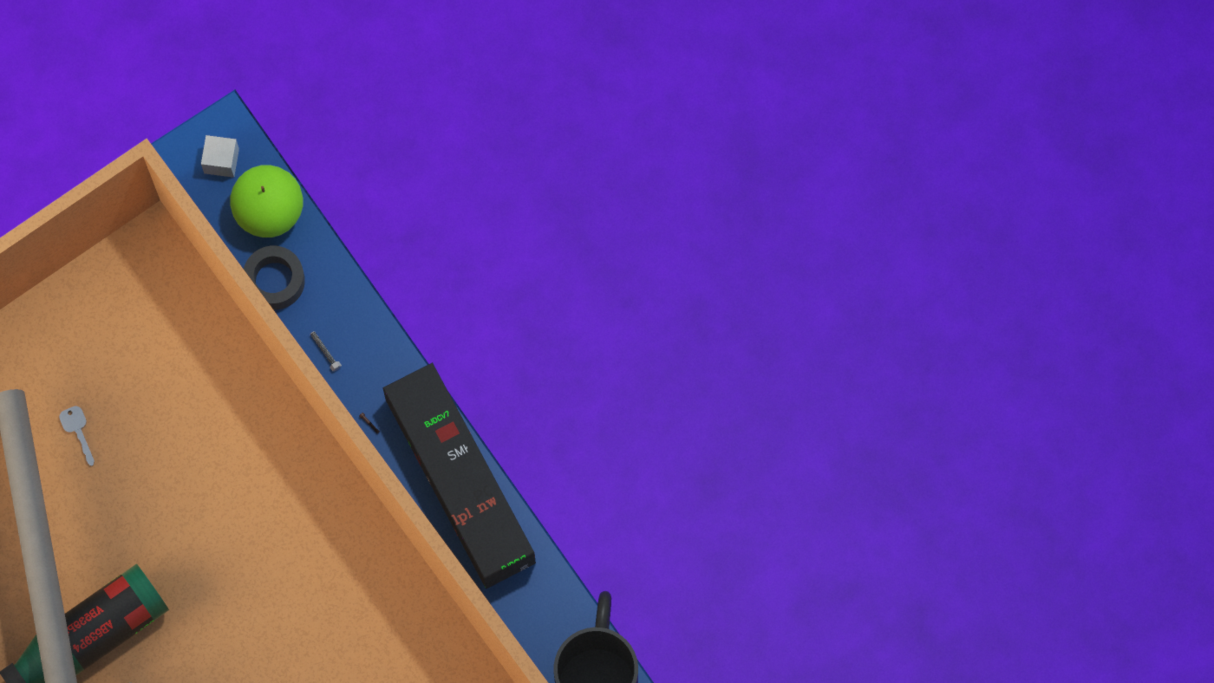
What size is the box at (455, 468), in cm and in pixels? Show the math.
Real size ≈ 18.6 cm
Endpoints: (406, 376), (512, 575)
Apparent size = sqrt((512 - 406)^2 + (575 - 376)^2) = 225 px
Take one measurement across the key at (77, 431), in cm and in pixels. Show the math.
Real size ≈ 5.2 cm
Endpoints: (68, 408), (91, 465)
Apparent size = sqrt((91 - 68)^2 + (465 - 408)^2) = 61 px
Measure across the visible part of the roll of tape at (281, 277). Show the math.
Real size ≈ 5.3 cm
Endpoints: (260, 249), (297, 299)
Apparent size = sqrt((297 - 260)^2 + (299 - 249)^2) = 62 px
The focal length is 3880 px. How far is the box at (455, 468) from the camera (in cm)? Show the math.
Depth = focal length * real size / apparent size = 3880 * 18.6 / 225 = 320.7 cm
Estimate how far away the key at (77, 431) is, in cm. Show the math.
Depth = focal length * real size / apparent size = 3880 * 5.2 / 61 = 330.8 cm
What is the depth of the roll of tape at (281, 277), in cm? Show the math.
Depth = focal length * real size / apparent size = 3880 * 5.3 / 62 = 331.7 cm
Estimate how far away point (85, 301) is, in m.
3.240
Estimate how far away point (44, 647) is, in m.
3.092
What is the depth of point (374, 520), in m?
3.187
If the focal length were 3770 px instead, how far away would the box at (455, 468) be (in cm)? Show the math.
Depth = focal length * real size / apparent size = 3770 * 18.6 / 225 = 311.7 cm
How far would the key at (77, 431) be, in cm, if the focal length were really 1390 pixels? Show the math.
Depth = focal length * real size / apparent size = 1390 * 5.2 / 61 = 118.5 cm
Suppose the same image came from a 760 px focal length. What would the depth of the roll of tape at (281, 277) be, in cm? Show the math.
Depth = focal length * real size / apparent size = 760 * 5.3 / 62 = 65.0 cm
